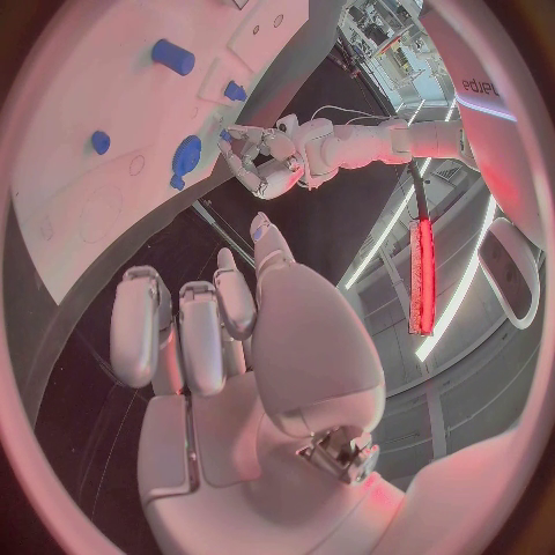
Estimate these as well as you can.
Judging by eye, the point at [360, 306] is 263 centimetres from the camera.
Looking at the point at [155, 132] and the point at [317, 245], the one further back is the point at [317, 245].
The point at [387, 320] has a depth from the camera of 221 centimetres.
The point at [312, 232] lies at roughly 102 centimetres from the camera.
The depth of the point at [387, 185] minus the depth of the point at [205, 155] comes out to 62 centimetres.
